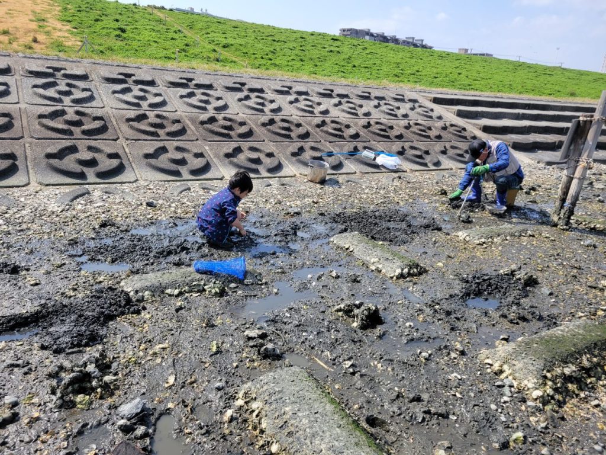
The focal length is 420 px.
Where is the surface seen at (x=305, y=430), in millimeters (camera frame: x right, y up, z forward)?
(12, -1222, 2549)

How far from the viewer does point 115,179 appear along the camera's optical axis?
6754 mm

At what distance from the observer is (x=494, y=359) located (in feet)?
11.4

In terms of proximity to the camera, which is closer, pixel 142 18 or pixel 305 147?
pixel 305 147

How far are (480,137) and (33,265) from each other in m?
11.5

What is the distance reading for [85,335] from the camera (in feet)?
10.9

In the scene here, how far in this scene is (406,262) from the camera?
494cm

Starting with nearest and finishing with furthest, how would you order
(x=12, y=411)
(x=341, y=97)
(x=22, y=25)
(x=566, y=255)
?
(x=12, y=411) < (x=566, y=255) < (x=341, y=97) < (x=22, y=25)

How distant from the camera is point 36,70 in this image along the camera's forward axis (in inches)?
348

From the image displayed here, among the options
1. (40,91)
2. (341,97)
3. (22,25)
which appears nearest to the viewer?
(40,91)

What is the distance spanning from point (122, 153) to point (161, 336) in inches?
195

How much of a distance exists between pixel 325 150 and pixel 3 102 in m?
6.15

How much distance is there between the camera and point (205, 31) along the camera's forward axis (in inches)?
1042

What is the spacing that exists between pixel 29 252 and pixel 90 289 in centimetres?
107

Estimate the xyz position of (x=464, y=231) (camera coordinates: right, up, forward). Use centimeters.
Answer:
(233, -6, 612)

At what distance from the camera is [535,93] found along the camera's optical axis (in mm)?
24578

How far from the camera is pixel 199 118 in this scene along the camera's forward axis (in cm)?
904

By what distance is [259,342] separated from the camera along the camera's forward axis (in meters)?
3.44

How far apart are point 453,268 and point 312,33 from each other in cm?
3303

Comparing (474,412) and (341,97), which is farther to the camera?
(341,97)

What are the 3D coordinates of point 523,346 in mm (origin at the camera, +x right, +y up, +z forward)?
(1826, -988, 3502)

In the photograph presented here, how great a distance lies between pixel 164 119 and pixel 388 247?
553cm

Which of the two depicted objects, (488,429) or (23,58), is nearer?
(488,429)
